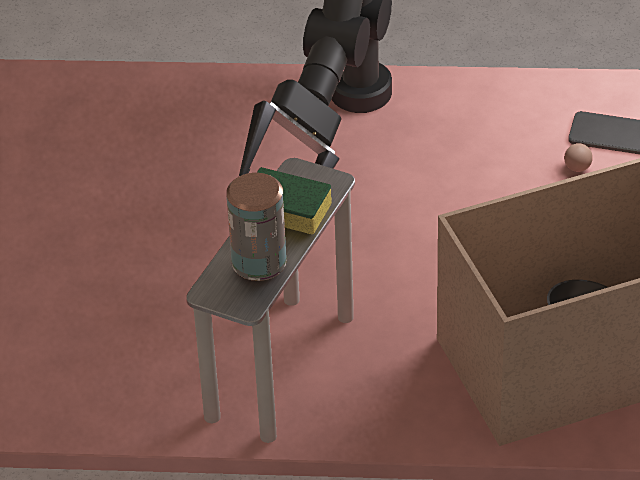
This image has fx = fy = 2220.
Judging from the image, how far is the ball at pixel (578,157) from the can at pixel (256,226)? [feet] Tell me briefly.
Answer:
It's about 2.2 ft.
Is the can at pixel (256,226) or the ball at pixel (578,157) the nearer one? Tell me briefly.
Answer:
It's the can.
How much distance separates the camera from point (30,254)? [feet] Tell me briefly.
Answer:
Maybe 10.0 ft.
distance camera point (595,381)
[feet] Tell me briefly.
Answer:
Point (595,381) sits about 9.0 ft away.
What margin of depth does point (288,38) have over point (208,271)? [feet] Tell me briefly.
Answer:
6.3 ft more distance.
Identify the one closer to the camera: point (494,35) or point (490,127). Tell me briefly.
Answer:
Point (490,127), I think.
